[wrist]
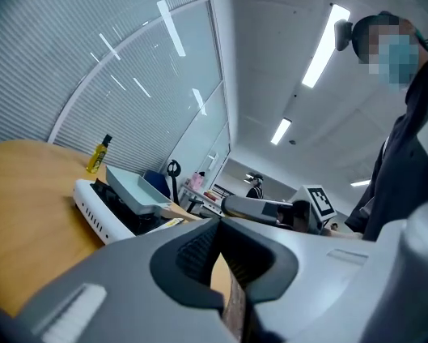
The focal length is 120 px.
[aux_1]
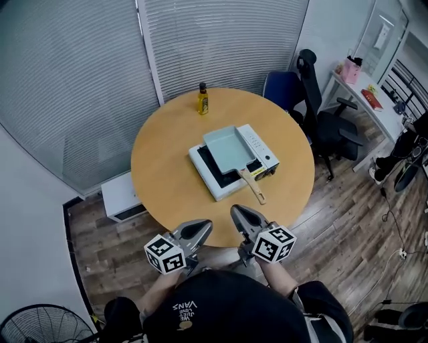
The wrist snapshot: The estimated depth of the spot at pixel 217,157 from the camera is 11.2 feet.
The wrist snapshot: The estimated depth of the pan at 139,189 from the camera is 1.5 feet.
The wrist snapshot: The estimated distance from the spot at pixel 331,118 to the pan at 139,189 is 12.2 feet.
